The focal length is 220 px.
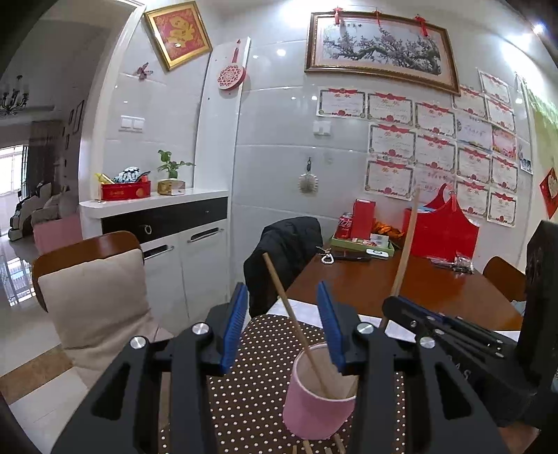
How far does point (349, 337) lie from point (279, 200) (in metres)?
1.27

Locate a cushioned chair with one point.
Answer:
(93, 289)

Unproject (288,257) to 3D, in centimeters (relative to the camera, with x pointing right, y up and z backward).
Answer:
(2.9, -8.5, -76.3)

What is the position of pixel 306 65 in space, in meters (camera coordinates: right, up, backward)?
(0.159, 1.040, -1.030)

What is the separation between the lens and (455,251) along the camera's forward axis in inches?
31.55

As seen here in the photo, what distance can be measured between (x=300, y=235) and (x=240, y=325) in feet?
2.56

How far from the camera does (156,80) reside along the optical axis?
3.002 feet

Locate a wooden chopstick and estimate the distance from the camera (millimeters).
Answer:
(294, 321), 211 millimeters

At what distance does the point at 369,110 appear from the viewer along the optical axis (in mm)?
999

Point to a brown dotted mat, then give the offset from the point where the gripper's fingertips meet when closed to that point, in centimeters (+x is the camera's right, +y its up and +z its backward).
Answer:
(250,390), offset (-4.3, -18.8, -11.3)

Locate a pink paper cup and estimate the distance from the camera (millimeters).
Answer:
[319,397], 145 millimeters

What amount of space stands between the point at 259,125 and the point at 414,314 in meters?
1.38

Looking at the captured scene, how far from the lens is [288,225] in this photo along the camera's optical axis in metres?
0.84

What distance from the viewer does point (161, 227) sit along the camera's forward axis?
92.9 cm

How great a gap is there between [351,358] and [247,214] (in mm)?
1393

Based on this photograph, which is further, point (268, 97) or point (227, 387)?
point (268, 97)

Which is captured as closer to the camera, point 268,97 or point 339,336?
point 339,336

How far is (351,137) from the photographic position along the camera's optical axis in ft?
3.54

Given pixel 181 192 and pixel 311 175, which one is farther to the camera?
pixel 311 175

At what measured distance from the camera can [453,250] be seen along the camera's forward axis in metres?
0.81

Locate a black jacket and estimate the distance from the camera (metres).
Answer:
(286, 251), 0.767 metres

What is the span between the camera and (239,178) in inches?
54.73
